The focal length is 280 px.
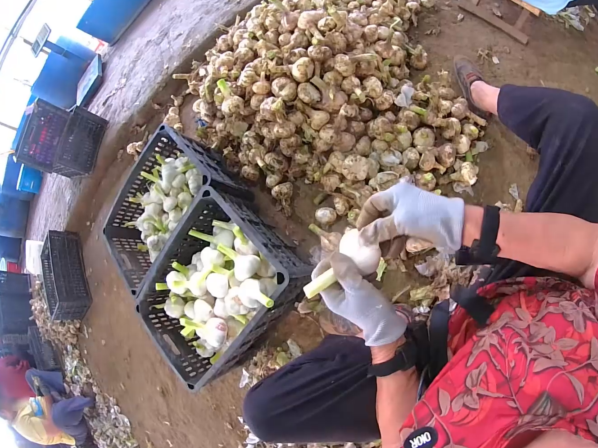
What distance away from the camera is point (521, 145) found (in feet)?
1.78

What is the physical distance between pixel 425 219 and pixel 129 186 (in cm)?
80.4

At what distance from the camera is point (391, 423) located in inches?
11.48

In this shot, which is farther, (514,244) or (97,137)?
(97,137)

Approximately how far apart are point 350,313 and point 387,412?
159mm

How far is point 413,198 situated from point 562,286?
26.6 cm

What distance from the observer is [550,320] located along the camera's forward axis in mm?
175

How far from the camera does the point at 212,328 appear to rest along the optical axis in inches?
21.98

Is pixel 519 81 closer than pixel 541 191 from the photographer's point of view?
No

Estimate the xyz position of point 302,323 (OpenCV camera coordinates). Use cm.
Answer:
(0.4, 26.7, 71.2)

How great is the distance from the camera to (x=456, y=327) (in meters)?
0.33

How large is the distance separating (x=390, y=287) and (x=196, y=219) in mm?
505

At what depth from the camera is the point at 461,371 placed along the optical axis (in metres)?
0.24

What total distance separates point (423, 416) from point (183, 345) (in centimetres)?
64.0

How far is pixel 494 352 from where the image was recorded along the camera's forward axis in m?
0.22

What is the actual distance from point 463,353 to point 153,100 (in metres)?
1.25

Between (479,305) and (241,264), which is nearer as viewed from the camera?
(479,305)

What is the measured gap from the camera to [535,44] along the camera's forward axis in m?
0.49

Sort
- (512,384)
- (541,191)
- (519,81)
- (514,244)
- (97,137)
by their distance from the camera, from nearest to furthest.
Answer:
(512,384), (514,244), (541,191), (519,81), (97,137)

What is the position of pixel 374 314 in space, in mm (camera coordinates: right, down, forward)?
(89, 110, 312)

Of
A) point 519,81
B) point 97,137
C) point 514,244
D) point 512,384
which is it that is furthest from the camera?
point 97,137

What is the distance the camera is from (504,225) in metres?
0.24

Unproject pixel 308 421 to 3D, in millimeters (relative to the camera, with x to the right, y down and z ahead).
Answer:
(3, 282, 322)
